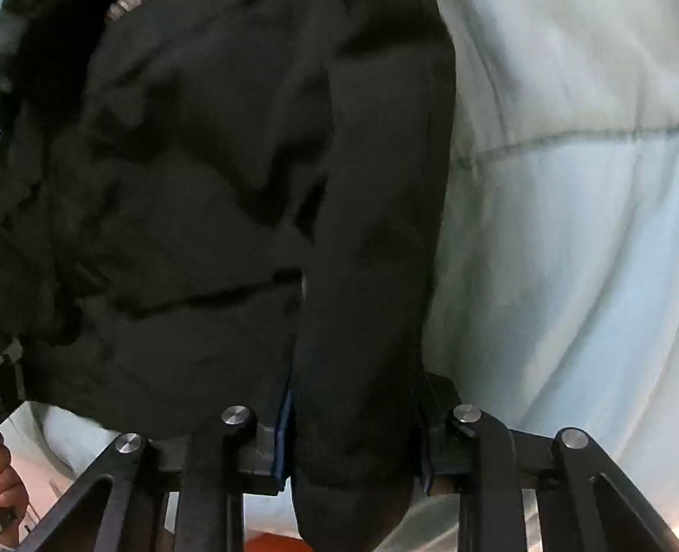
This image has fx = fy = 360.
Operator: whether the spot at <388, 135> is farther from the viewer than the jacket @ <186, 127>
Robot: nope
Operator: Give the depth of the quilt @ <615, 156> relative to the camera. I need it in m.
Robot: 0.089 metres
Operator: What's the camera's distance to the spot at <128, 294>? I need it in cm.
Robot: 18.9 centimetres
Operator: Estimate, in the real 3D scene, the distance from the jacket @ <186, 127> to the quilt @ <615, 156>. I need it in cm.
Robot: 17.6 centimetres
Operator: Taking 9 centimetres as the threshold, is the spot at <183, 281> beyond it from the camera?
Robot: yep
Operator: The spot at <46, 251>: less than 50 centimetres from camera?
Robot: yep
